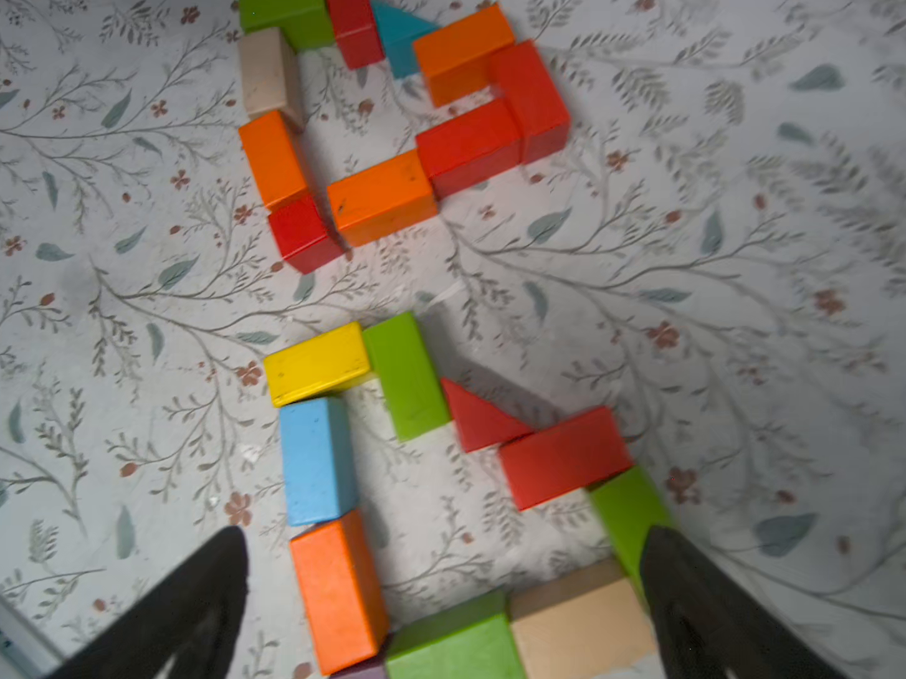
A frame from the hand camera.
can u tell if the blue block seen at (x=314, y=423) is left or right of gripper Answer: Left.
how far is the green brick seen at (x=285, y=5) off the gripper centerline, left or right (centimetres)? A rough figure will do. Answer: Left: 12 cm.
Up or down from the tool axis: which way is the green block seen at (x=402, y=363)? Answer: Down.
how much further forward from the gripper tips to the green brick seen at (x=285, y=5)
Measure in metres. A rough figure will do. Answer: 0.28 m.
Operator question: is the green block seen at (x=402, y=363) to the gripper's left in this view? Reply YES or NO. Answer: YES.
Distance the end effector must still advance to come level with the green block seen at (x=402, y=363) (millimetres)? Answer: 129 mm.
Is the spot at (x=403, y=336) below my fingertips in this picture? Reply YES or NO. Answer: NO.
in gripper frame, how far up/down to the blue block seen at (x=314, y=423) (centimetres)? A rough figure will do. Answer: Down: 6 cm.
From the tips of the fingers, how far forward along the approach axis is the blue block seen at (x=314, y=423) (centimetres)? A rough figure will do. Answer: 11 cm.
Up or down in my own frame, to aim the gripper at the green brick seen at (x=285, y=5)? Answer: Up.
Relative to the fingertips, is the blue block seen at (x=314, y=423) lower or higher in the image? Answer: Higher.
